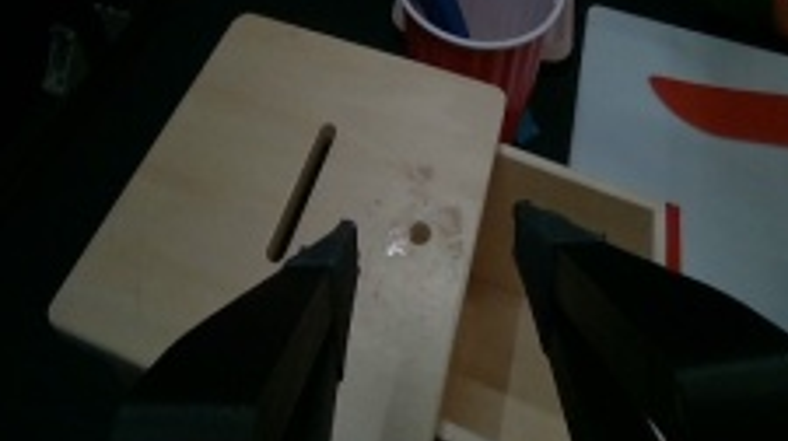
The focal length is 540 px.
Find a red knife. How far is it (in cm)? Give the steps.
Pixel: (761, 117)
Opposite edges: (750, 138), (756, 92)
Apparent span = √((756 − 750)² + (138 − 92)²) = 46 px
Real span ≈ 3.2 cm
Distance = focal length × real span / apparent span = 540 × 3.2 / 46 = 37.6 cm
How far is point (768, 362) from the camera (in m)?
0.072
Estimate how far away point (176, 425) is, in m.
0.071
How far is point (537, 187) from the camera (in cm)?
24.1
